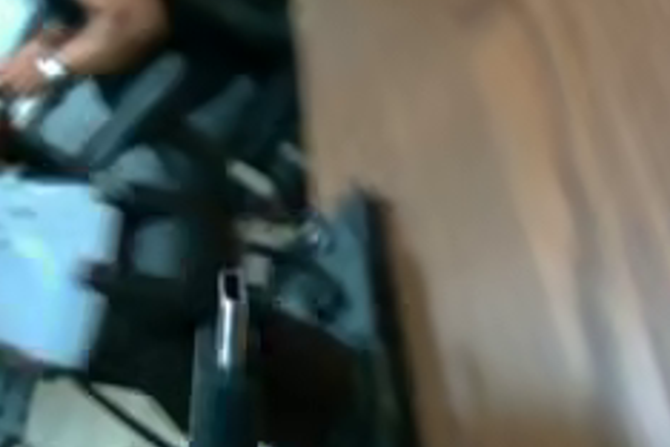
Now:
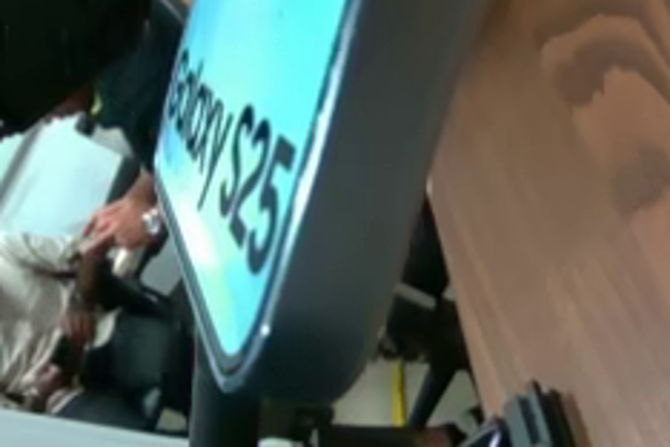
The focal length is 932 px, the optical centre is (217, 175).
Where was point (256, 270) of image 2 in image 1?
moved
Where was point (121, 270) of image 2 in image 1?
[23, 122]
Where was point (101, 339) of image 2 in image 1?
hidden
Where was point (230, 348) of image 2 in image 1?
moved
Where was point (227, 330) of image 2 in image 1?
moved
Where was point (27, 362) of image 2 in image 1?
out of view
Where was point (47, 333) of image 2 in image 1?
out of view
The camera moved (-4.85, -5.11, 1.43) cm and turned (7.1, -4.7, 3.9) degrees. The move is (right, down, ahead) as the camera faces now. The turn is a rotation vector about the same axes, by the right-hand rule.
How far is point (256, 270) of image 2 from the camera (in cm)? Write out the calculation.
Match in image 1: it moved, so can't triangulate
Depth by eye: about 5.8 cm
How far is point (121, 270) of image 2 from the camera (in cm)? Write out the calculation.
Match in image 1: (23, 122)
Lens distortion: small
Without the rotation = (23, 122) rotated by (-7.1, 4.7, -3.9) degrees = (102, 248)
Shift in y = 248 - 270 = -22 px
Pixels from centre = 248 - 175 = 73 px
Depth = (focal length * move down - pixels from centre * move ahead) / shift = (932 * (-5.11) - 73 * 1.43) / (-22) = (-4762.52 - 104.39) / (-22) = -4866.91 / (-22) = 221.2 cm
